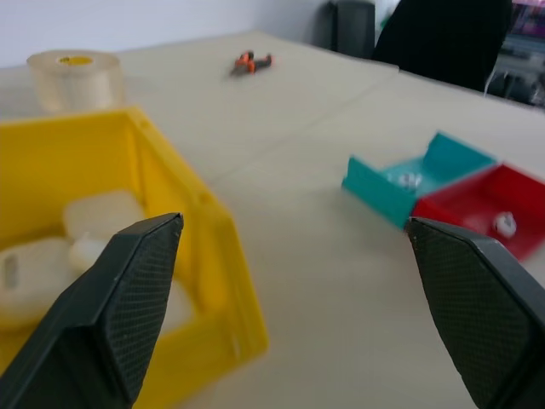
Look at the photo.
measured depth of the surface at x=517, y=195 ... 358 mm.
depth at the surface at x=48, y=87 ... 432 mm.
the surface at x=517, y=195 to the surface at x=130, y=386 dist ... 416 mm.
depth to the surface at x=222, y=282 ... 171 mm.
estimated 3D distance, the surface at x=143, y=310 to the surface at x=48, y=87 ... 477 mm.
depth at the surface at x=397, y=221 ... 315 mm.
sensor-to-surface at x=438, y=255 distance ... 84 mm.
